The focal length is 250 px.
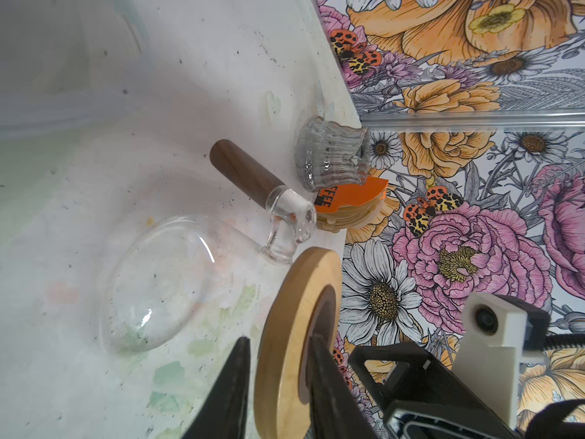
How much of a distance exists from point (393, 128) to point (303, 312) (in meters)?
0.800

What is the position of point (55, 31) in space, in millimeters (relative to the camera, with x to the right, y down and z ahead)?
(-114, -85, 110)

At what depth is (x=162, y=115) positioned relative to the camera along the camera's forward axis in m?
0.166

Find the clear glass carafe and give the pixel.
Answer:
(155, 285)

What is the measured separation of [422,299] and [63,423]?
2.614 ft

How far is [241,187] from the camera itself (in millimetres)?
161

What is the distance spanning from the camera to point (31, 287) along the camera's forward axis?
0.382 feet

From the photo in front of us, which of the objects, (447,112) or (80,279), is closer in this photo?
(80,279)

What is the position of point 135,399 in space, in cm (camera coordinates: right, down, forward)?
(-11.6, 12.4, 18.0)

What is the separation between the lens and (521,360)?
0.644 ft

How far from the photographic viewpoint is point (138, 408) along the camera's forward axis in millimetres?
183

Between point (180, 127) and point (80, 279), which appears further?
point (180, 127)

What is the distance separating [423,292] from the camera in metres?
0.743

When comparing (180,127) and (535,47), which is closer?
(180,127)

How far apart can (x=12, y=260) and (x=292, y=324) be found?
133 millimetres

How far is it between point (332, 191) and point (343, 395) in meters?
0.428

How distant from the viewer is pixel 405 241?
76.7 centimetres

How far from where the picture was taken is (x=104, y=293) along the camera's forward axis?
0.487 ft
